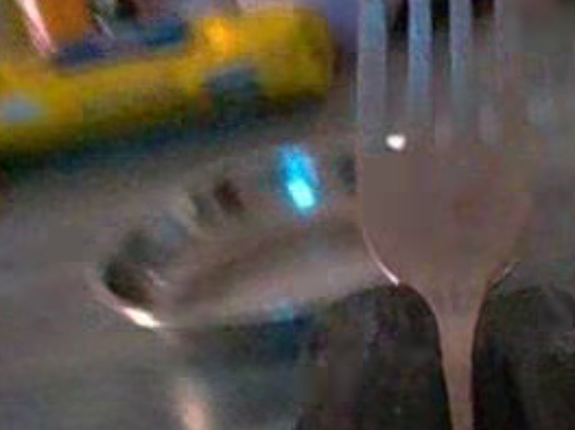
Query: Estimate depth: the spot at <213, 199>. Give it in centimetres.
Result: 40.5 centimetres
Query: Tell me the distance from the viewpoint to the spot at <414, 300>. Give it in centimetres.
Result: 9.2 centimetres
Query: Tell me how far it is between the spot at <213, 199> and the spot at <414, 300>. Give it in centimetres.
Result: 31.7 centimetres
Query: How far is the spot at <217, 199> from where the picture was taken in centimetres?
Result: 40.6 centimetres
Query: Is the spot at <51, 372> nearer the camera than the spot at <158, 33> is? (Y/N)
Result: Y
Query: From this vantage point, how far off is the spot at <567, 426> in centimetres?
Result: 6.7 centimetres
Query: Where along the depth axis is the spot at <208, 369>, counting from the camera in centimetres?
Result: 31.7 centimetres
